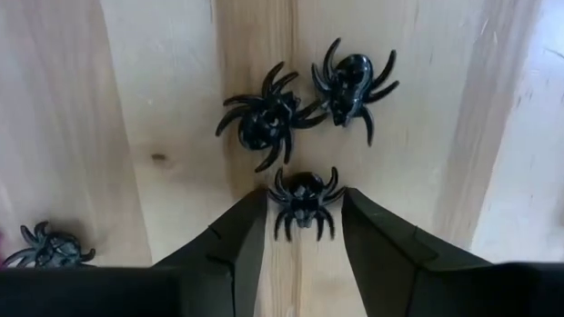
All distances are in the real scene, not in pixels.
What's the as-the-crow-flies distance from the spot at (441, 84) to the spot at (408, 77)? Approx. 0.012 meters
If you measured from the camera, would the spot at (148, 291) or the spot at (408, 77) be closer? The spot at (148, 291)
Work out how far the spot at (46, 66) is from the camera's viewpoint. Approx. 0.086 meters
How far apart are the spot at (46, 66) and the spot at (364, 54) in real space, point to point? Approx. 0.095 meters
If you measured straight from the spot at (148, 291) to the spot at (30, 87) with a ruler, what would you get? Approx. 0.088 meters
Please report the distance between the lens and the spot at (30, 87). Approx. 0.088 meters
